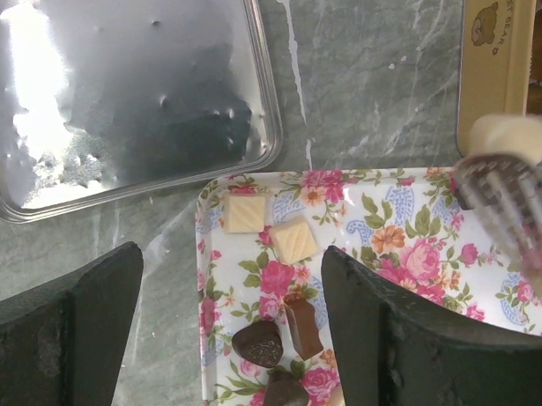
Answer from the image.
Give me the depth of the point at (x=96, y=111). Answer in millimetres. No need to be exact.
233 millimeters.
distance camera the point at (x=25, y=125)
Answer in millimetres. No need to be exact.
225 millimeters.
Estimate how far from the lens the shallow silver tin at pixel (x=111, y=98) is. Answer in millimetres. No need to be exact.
235 millimeters.
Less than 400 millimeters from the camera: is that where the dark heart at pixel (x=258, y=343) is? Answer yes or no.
Yes.
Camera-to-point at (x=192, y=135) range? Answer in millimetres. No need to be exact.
247 millimeters.
